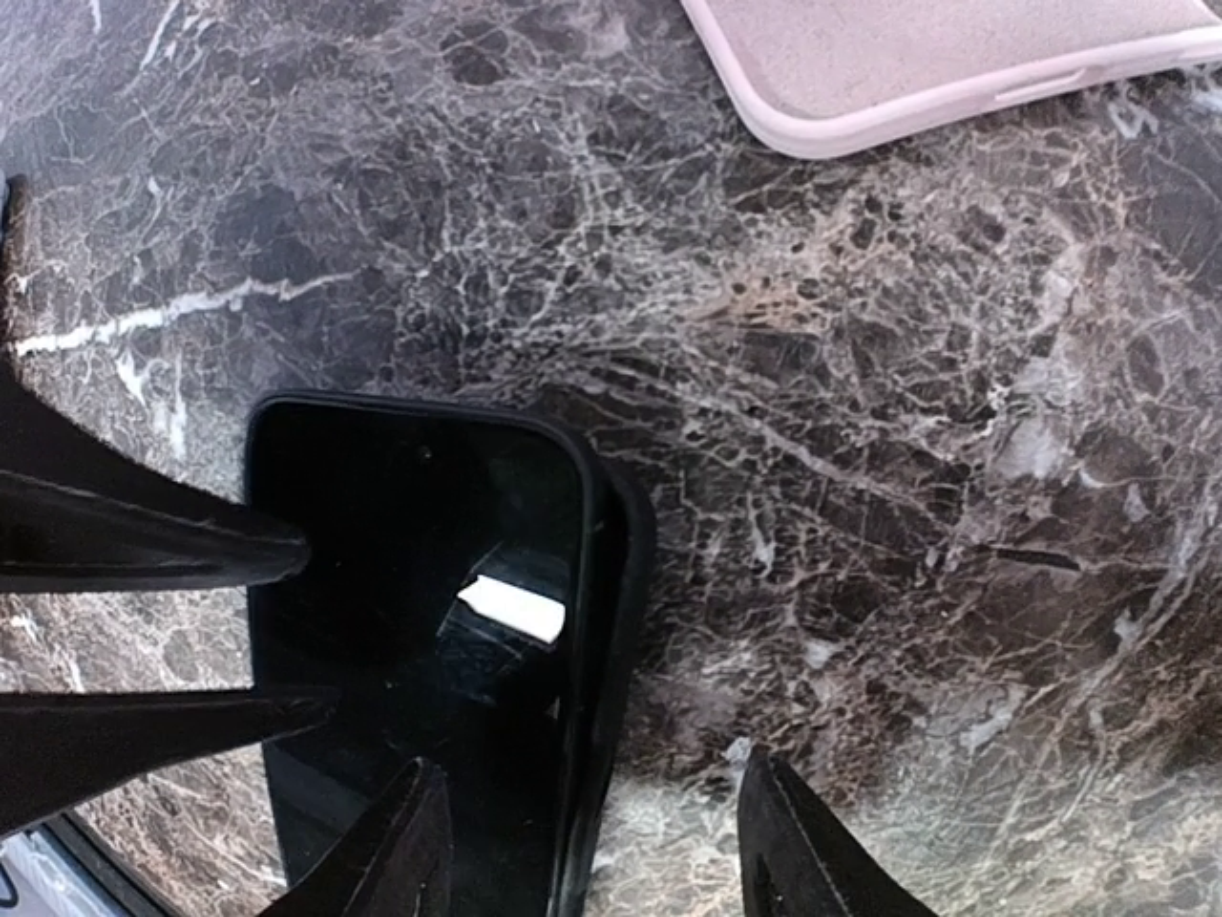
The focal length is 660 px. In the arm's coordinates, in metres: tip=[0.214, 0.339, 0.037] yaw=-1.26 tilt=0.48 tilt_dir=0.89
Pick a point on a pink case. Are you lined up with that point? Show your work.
Pink case: pixel (829, 77)
Spot straight below the gripper: (611, 764)
Error right in the picture ~ 0.038 m
Error up in the picture ~ 0.118 m
Picture right, in the arm's axes = (cos(yaw), sin(yaw)) = (cos(-1.26), sin(-1.26)) = (0.306, -0.952)
Picture up, in the arm's axes = (-sin(yaw), cos(yaw)) = (0.952, 0.306)
Move = error right * picture right + error up * picture up = 0.038 * (0.306, -0.952) + 0.118 * (0.952, 0.306) = (0.124, 0.000) m
Target = tip + move = (0.214, 0.339) + (0.124, 0.000) = (0.338, 0.339) m
Length of the move = sqrt(0.124**2 + 0.000**2) = 0.124 m
Lined up (within 0.02 m)? 0.124 >= 0.02, so no
